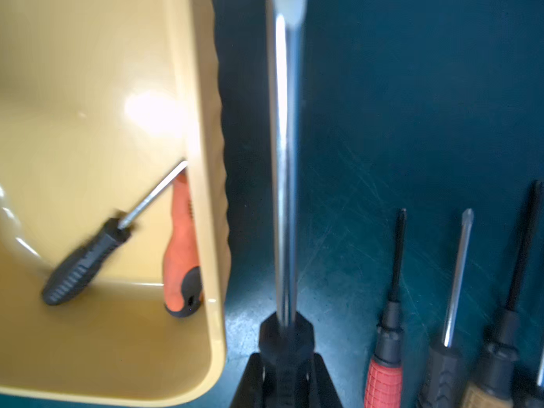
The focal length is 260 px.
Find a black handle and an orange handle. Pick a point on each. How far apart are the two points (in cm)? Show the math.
Black handle: at (75, 272), depth ~ 16.0 cm
Orange handle: at (384, 378), depth ~ 14.6 cm
Gap in the image plane ~ 18.9 cm
Depth gap = 16.0 - 14.6 = 1.4 cm
Total distance = sqrt(gap in the image plane**2 + depth gap**2) = sqrt(18.9**2 + 1.4**2) = 19.0 cm
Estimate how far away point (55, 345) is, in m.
0.149
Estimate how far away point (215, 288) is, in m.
0.100
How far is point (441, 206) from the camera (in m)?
0.147
